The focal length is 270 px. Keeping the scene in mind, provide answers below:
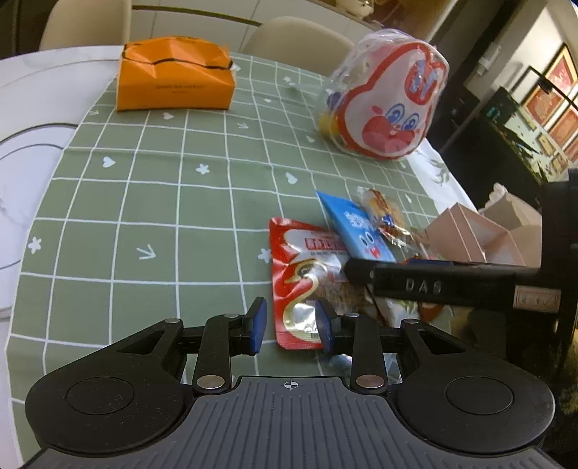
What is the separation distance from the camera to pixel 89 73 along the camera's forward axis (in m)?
0.289

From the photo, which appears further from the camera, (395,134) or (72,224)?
(395,134)

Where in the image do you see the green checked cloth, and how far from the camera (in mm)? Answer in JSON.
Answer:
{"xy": [162, 202], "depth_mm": 217}

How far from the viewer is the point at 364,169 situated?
0.385 m

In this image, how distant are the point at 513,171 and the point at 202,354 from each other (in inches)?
90.50

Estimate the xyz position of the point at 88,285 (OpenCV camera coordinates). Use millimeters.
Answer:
(-143, 34, 152)

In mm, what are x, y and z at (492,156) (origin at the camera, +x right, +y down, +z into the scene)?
(1637, -656, 1650)

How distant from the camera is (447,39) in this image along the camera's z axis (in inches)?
79.36

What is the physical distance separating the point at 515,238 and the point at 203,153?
87.2 centimetres

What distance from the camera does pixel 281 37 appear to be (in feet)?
2.130

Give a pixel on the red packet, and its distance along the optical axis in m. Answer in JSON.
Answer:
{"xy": [307, 285], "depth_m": 0.212}

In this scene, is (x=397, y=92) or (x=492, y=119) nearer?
(x=397, y=92)

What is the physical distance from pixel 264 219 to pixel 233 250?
4.9cm

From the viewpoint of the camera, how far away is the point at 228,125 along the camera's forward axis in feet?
1.045

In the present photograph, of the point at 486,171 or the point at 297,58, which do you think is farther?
the point at 486,171

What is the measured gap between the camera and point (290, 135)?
0.358m

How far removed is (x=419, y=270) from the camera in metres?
0.146

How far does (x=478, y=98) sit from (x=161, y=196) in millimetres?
2546

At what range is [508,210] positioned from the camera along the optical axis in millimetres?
639
